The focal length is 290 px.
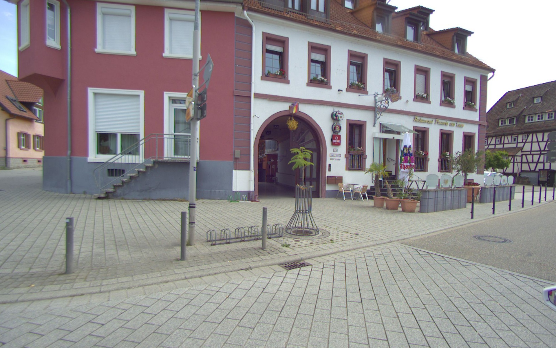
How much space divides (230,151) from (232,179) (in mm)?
1143

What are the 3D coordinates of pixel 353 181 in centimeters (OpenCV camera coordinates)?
(354, 27, 1382)

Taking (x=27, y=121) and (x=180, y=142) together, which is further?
(x=27, y=121)

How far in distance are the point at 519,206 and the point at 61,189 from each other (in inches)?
766

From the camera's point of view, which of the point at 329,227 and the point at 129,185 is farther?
the point at 129,185

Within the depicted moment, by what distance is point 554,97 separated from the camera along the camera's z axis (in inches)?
1349

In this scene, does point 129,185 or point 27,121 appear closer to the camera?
point 129,185

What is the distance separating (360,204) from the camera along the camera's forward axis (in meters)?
11.4

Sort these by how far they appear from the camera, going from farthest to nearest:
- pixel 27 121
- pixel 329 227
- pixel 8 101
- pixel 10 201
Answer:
pixel 27 121, pixel 8 101, pixel 10 201, pixel 329 227

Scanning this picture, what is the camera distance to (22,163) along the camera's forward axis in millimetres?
28193

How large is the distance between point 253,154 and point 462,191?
9228mm

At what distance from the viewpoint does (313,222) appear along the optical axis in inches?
295

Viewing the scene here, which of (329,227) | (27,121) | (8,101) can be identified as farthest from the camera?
(27,121)

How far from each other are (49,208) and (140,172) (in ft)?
9.92

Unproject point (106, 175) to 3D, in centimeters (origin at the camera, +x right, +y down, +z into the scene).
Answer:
(-696, -4, 1143)

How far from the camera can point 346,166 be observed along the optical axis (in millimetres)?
14468

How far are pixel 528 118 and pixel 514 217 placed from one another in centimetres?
3698

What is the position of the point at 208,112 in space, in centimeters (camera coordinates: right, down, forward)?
(-295, -250, 1180)

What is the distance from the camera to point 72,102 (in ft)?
36.8

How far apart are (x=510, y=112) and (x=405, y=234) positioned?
42.2 meters

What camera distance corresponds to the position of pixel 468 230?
7.34 meters

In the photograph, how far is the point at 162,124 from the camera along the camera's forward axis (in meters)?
11.6

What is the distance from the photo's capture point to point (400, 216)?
29.6ft
